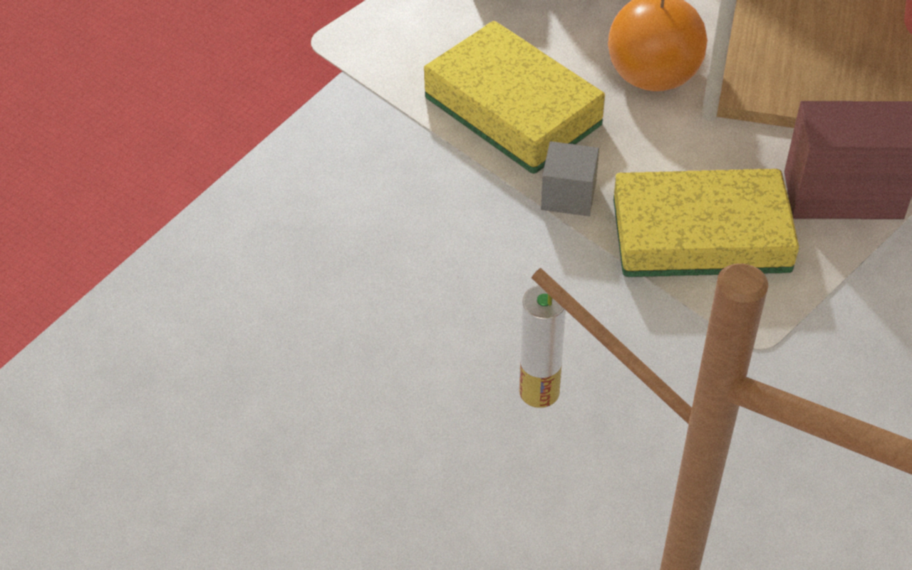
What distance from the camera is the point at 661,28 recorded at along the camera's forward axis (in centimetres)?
100.8

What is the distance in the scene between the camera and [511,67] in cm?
103.0

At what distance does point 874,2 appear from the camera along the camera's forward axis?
1.101 m

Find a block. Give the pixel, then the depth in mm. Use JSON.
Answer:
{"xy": [569, 179], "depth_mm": 955}

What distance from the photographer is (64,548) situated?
2.705 ft

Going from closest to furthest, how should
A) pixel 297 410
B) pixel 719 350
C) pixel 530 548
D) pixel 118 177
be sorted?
pixel 719 350, pixel 530 548, pixel 297 410, pixel 118 177

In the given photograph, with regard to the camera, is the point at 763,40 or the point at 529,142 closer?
the point at 529,142

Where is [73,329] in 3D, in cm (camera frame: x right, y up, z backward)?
(-24.5, -2.9, -92.5)

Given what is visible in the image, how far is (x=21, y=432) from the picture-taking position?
0.875 meters

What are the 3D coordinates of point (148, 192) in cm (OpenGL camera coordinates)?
(-47.0, 14.2, -220.9)

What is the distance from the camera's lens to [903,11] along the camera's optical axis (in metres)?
1.094

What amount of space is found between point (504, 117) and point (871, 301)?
274mm

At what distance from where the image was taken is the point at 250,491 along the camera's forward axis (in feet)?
2.778

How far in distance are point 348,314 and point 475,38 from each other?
24.7 cm

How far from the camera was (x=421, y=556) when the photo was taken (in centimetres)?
81.8

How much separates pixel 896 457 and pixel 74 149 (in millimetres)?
1954

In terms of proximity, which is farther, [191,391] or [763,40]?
[763,40]

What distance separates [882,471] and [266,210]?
436 mm
